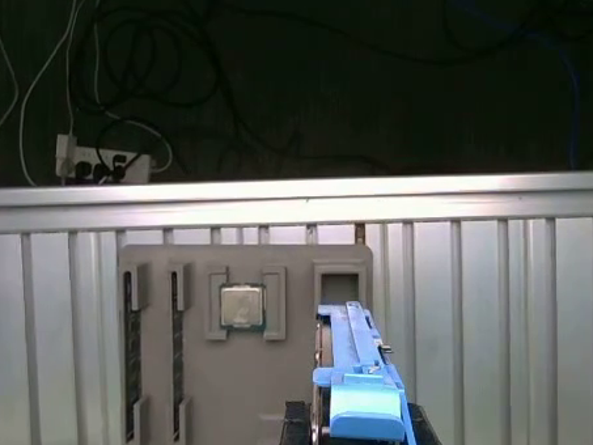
[INFO] camera range to pixel <210, 254> (m): 0.426
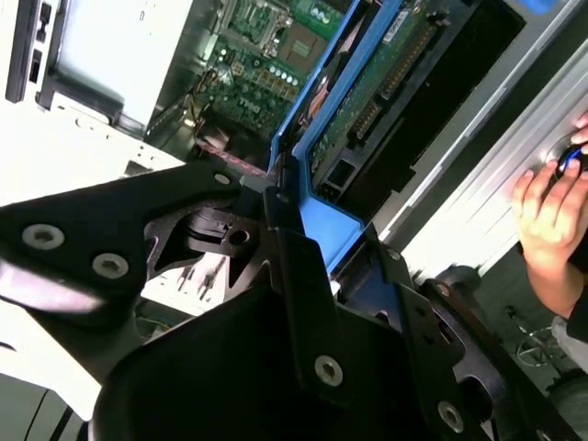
[INFO] camera range to pixel <454, 260> (m): 0.580
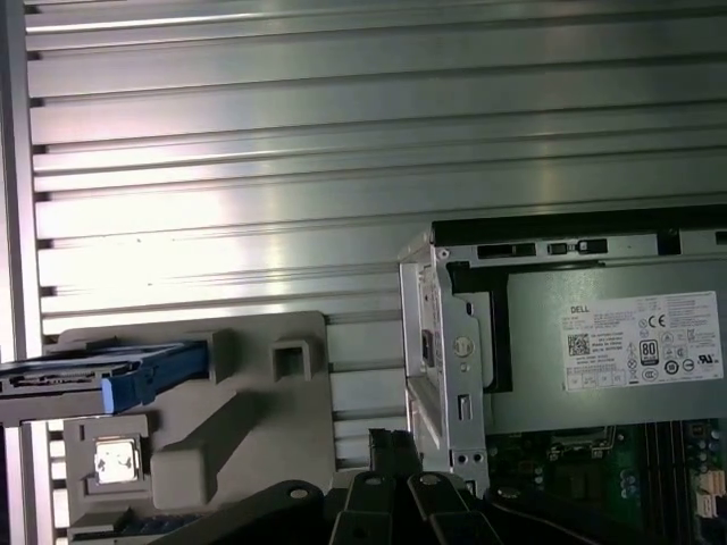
[INFO] camera range to pixel <331, 394> (m): 0.369
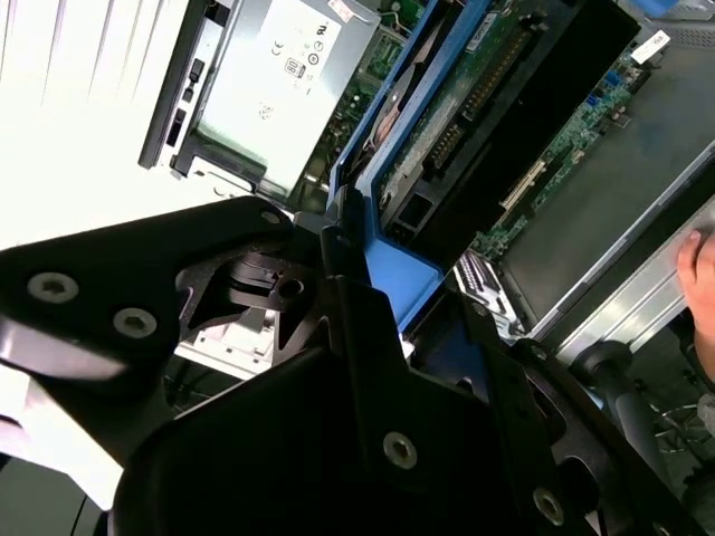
[INFO] camera range to pixel <435, 265> (m): 0.136
